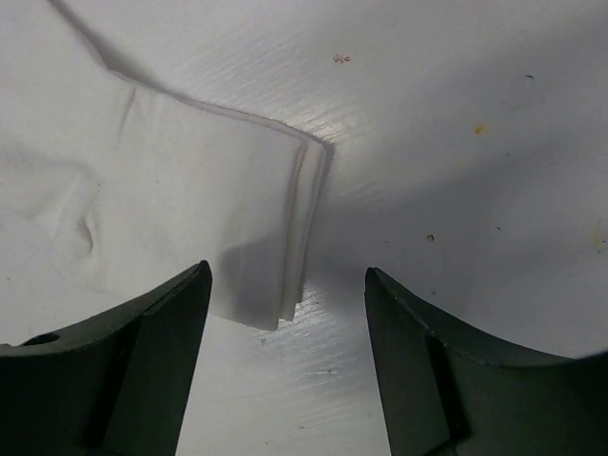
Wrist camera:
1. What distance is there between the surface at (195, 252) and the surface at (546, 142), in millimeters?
Looks like 145 millimeters.
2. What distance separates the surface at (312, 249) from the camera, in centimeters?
It's roughly 16 centimeters from the lens.
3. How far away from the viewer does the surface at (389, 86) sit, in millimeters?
Roughly 135 millimeters.
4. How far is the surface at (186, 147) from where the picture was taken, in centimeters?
I'd say 16 centimeters.
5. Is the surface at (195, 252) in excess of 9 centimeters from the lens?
yep
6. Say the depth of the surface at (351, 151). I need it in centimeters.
I'd estimate 14 centimeters.
